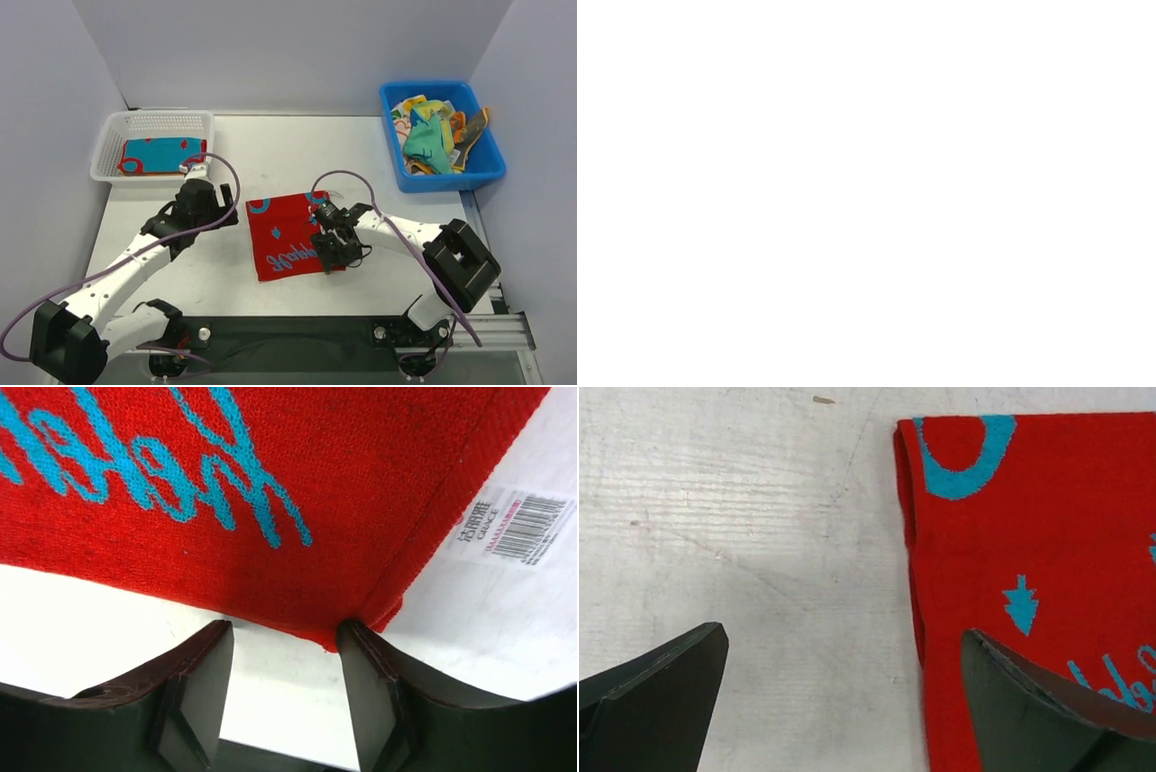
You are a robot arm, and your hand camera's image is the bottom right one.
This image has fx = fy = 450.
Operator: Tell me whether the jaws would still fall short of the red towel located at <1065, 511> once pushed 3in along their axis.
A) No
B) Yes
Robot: B
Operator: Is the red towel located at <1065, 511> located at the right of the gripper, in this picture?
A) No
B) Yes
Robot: B
